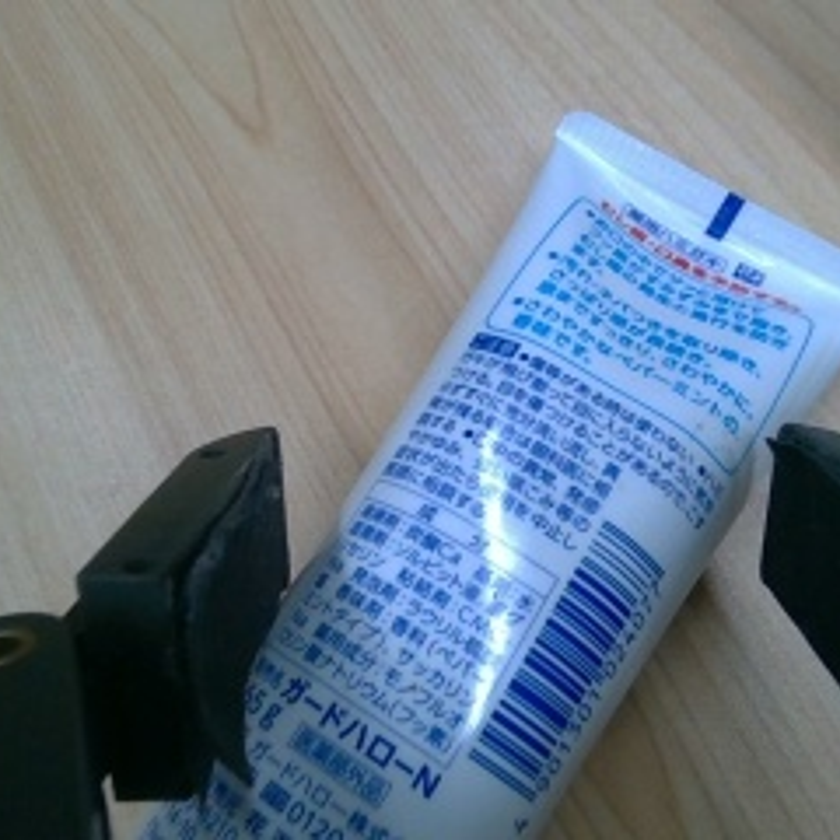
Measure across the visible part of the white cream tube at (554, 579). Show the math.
Physical size ≈ 4.4 cm
Endpoints: (367, 468), (656, 640)
Apparent size = √((656 - 367)² + (640 - 468)²) = 336 px
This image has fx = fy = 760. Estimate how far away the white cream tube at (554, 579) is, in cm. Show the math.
Distance = focal length · physical size / apparent size = 760 · 4.4 / 336 = 10.0 cm
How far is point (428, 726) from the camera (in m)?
0.086
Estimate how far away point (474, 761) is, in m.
0.086
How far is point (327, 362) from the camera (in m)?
0.131
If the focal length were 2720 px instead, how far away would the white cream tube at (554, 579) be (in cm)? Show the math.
Distance = focal length · physical size / apparent size = 2720 · 4.4 / 336 = 35.6 cm
